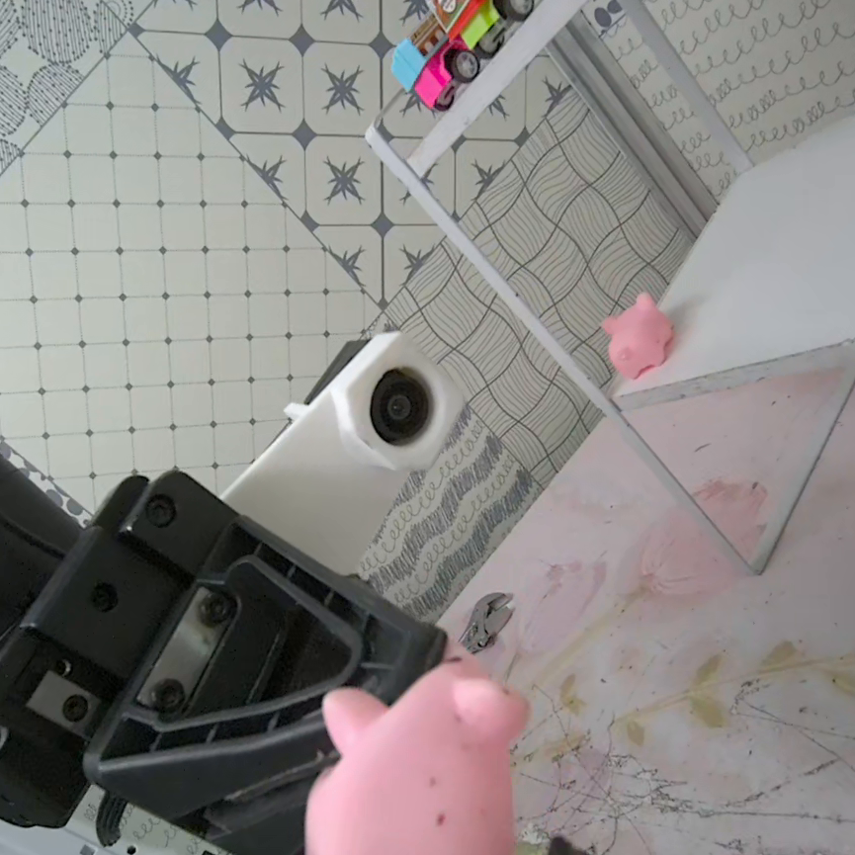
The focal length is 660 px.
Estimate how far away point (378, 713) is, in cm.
10.1
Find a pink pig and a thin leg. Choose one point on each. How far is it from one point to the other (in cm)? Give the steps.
Pink pig: at (413, 806), depth ≈ 8.9 cm
Thin leg: at (386, 150), depth ≈ 34.5 cm
Offset in the image plane ≈ 21.2 cm
Depth offset = 34.5 − 8.9 = 25.6 cm
Distance = √(offset in the image plane² + depth offset²) = √(21.2² + 25.6²) = 33.2 cm
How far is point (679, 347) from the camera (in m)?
0.371
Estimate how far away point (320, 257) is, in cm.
69.2
